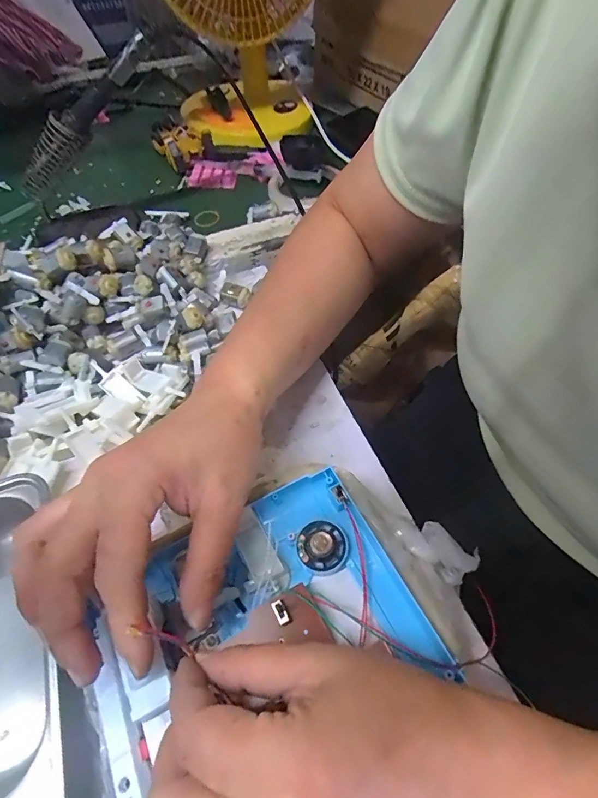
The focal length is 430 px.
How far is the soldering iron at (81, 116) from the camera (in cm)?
40.2
